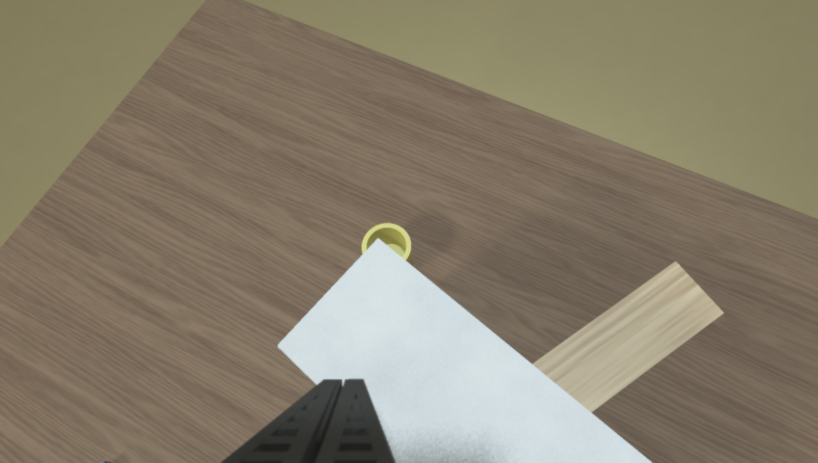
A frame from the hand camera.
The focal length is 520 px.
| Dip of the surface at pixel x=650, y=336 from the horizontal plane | 0° |
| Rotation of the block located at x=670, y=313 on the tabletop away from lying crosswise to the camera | 33° |
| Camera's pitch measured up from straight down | 22° |
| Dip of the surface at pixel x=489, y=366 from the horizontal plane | 0° |
